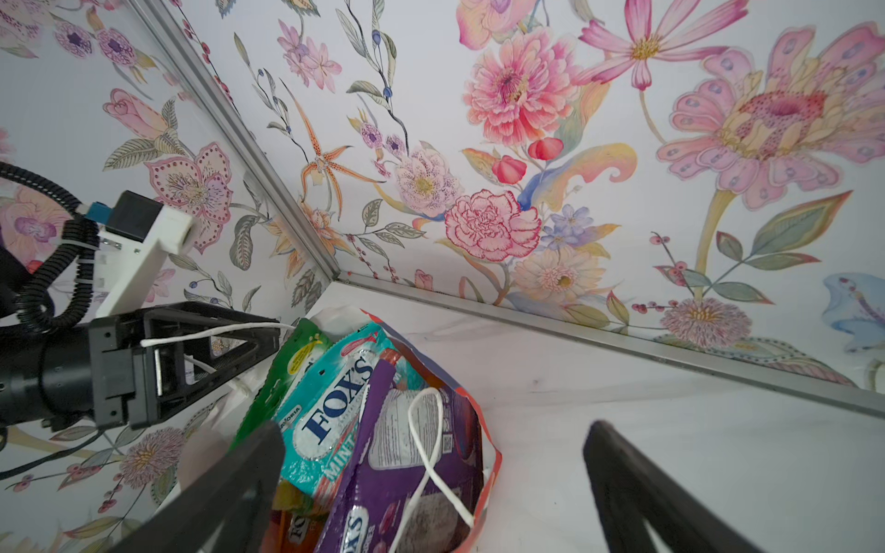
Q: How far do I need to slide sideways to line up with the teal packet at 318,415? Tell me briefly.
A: About 9.2 centimeters left, I think.
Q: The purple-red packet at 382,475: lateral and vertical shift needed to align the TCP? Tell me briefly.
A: Just 3.0 centimeters left and 12.4 centimeters down.
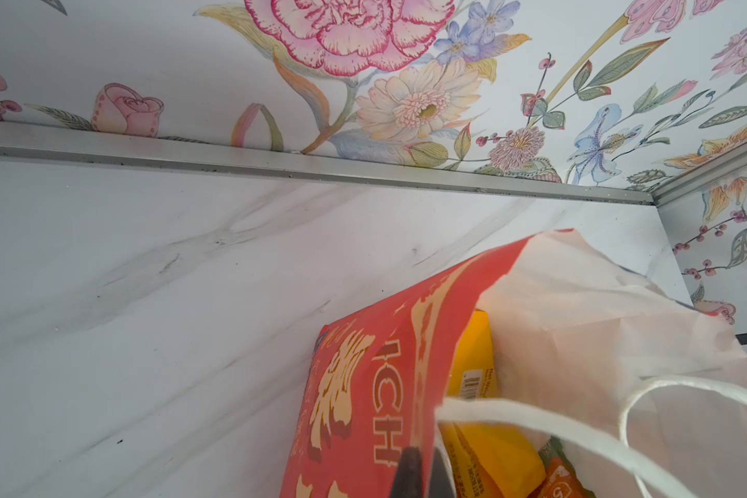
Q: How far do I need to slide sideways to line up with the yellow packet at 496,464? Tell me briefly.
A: About 4.8 centimeters right, I think.
